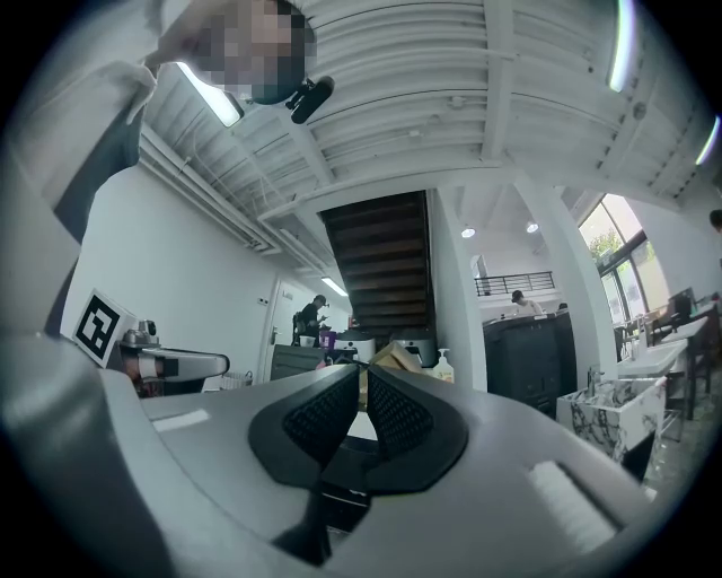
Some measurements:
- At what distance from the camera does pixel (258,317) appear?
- about 99.7 inches
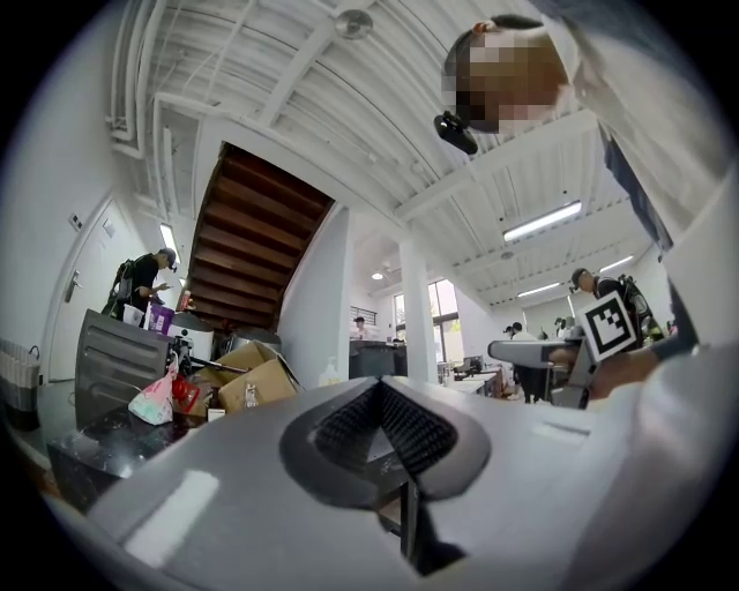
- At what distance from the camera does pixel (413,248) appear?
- about 81.3 inches
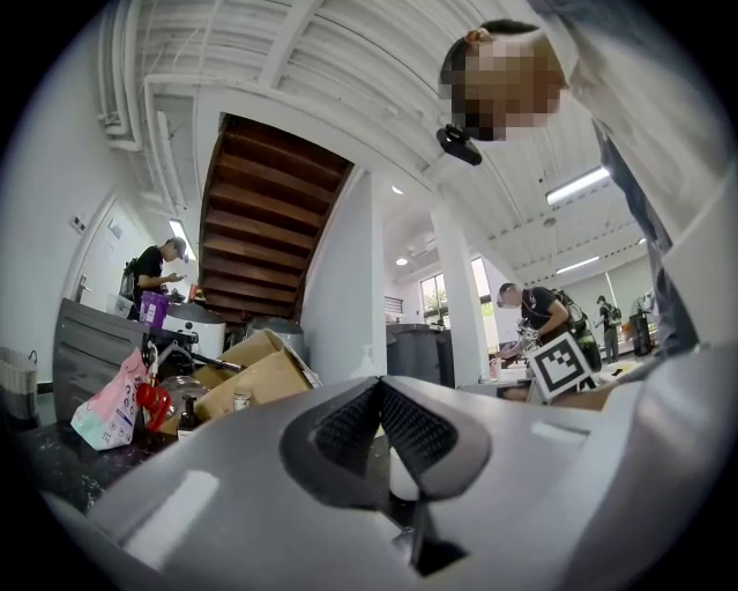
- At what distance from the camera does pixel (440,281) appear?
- about 247.4 inches
